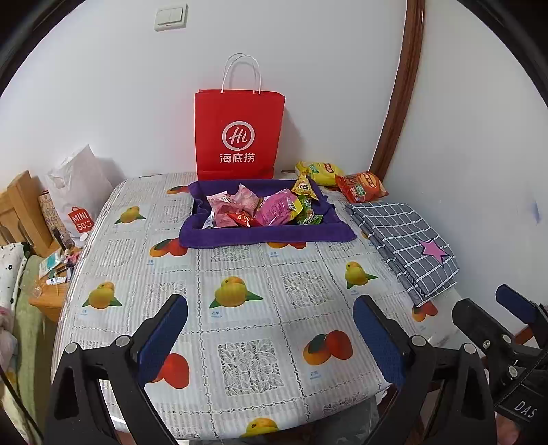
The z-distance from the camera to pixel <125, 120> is 457mm.
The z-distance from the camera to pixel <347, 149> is 727mm.
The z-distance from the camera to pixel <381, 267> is 424mm.
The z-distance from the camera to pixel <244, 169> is 574mm.
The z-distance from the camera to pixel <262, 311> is 318mm.
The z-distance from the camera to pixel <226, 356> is 254mm.
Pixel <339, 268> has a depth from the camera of 408mm.
